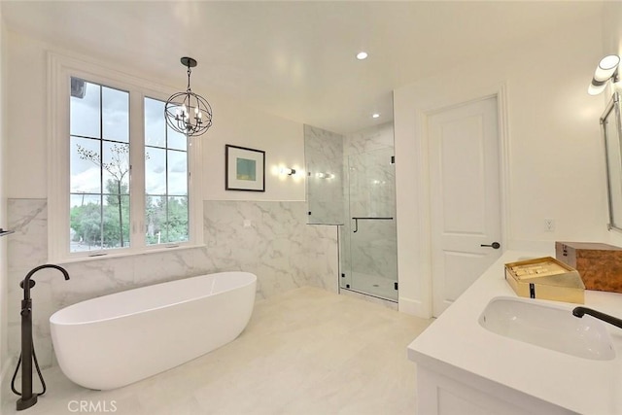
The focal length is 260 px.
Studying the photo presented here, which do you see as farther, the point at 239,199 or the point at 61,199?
the point at 239,199

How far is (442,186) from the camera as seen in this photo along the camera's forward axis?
112 inches

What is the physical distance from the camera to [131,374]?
1922 mm

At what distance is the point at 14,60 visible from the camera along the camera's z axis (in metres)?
2.07

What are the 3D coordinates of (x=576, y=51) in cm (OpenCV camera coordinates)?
(212, -125, 207)

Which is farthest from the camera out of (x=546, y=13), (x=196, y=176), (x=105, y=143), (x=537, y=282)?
(x=196, y=176)

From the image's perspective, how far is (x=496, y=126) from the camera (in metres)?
2.52

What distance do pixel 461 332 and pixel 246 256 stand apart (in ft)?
9.90

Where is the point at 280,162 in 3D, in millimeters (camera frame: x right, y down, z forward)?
(-469, -686, 3986)

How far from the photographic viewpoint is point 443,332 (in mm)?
854

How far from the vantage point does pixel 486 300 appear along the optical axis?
45.2 inches

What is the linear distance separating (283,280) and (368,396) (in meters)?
2.34

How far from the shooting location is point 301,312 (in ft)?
10.6

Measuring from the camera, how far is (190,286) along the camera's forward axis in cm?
287

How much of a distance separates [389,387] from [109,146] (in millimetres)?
3242

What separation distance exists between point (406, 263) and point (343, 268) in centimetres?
116

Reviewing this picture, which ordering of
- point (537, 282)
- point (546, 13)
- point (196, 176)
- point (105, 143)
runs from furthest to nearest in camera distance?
point (196, 176)
point (105, 143)
point (546, 13)
point (537, 282)

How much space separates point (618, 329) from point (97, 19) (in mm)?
3314

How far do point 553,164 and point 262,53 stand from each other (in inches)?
105

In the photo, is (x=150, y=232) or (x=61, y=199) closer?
(x=61, y=199)

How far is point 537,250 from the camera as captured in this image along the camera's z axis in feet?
7.29

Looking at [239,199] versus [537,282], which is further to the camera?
[239,199]

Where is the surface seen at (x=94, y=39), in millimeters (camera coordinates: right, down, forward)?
(-1776, -1381, 2135)
